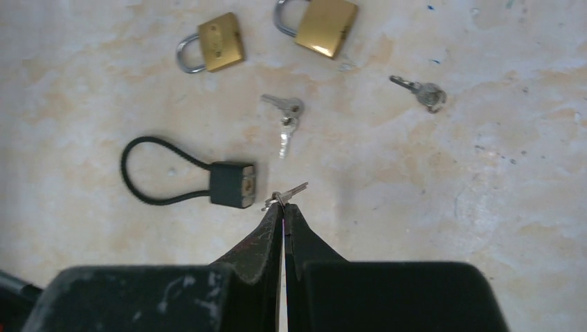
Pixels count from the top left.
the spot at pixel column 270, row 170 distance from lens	23.4 centimetres
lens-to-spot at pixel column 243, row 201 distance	22.3 centimetres
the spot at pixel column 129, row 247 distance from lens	28.8 centimetres
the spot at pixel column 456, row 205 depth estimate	19.4 centimetres
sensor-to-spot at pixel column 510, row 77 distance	17.9 centimetres
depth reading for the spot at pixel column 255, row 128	23.5 centimetres
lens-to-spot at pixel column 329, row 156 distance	21.8 centimetres
